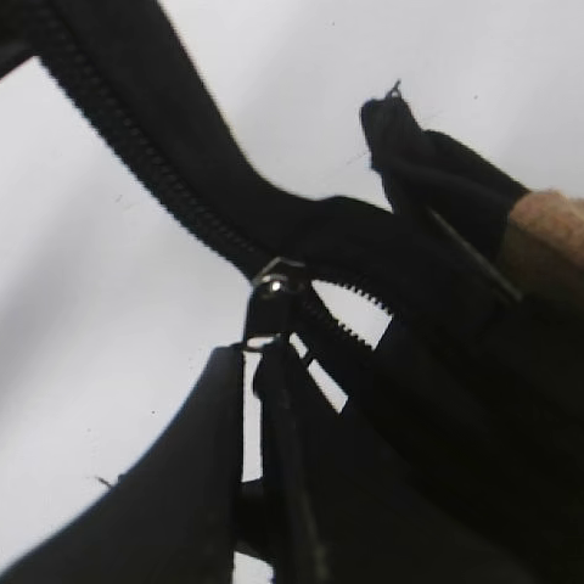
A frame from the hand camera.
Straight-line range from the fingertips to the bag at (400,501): five centimetres.
